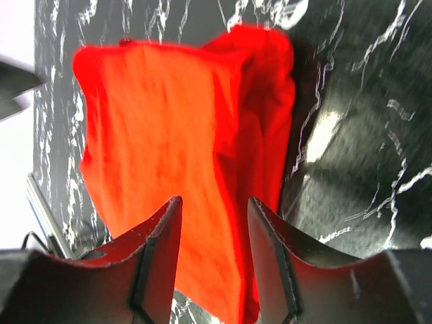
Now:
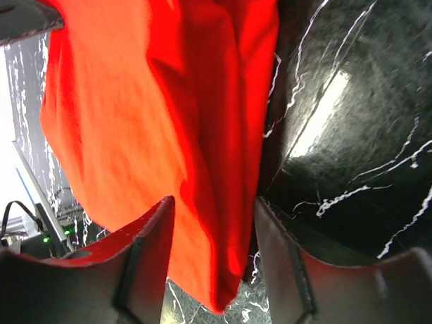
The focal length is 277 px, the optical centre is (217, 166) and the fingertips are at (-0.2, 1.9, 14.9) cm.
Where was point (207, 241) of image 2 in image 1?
[237, 279]
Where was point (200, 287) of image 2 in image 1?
[229, 314]
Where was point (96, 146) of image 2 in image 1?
[137, 197]
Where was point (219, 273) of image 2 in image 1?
[246, 303]
